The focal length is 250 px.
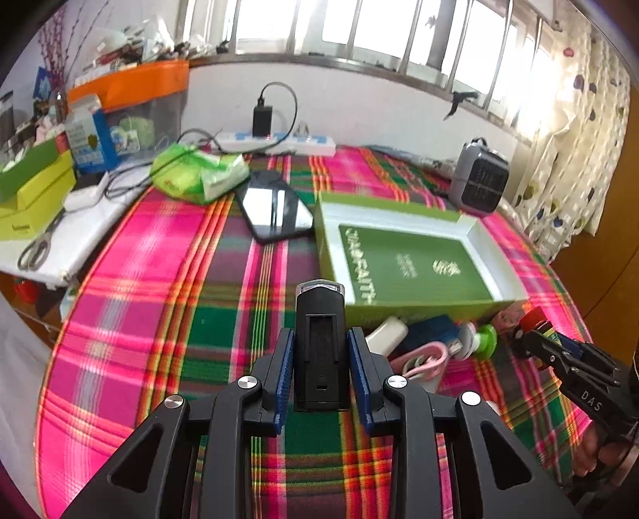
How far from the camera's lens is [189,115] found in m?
0.47

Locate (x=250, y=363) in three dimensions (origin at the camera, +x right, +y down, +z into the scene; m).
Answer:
(-0.049, 0.067, 0.164)

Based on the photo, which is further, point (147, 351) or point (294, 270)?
point (294, 270)

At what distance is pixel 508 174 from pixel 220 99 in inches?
25.73

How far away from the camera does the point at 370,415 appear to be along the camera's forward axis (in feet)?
0.22

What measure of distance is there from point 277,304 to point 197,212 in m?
0.17

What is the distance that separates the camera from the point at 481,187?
357 millimetres

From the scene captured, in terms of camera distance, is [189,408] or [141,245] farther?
[141,245]

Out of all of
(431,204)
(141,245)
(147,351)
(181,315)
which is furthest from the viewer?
(431,204)

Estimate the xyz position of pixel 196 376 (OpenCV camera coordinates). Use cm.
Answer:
(-8.7, 7.5, 14.9)

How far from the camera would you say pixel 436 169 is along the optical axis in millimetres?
503

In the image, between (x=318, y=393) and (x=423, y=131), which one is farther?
(x=423, y=131)

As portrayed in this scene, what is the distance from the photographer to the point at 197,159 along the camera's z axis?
27.3 centimetres

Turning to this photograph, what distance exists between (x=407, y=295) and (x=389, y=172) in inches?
13.36

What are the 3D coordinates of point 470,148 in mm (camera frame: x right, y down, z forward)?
(264, -215, 330)

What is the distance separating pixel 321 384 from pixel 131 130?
1.840 ft

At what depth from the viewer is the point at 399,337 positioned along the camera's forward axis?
161 millimetres

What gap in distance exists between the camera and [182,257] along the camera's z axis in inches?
8.79

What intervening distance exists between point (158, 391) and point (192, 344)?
0.154ft

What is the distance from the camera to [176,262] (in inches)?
8.54

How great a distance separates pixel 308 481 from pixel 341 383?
83 mm

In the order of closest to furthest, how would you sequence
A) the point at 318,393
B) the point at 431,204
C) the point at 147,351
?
the point at 318,393
the point at 147,351
the point at 431,204

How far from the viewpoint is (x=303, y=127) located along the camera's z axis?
19.29 inches
